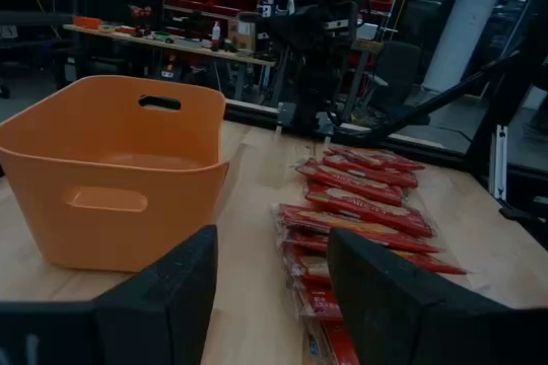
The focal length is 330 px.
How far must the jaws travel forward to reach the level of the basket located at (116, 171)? 13cm more.
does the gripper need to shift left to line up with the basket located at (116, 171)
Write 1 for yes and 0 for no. 1
